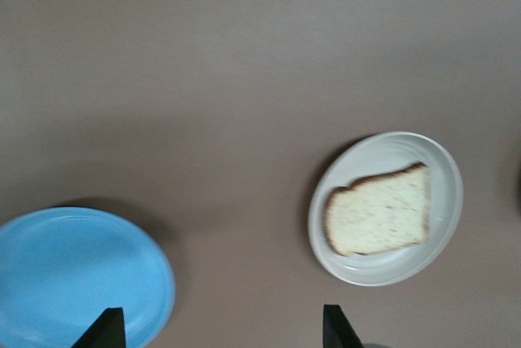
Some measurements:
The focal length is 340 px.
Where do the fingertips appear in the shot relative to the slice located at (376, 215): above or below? Below.
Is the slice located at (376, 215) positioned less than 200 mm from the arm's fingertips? no
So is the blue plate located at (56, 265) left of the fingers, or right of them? Left!
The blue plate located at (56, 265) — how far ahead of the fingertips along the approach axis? 197 mm forward.
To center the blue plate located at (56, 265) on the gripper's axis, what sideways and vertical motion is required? 199 mm left, then 42 mm down.
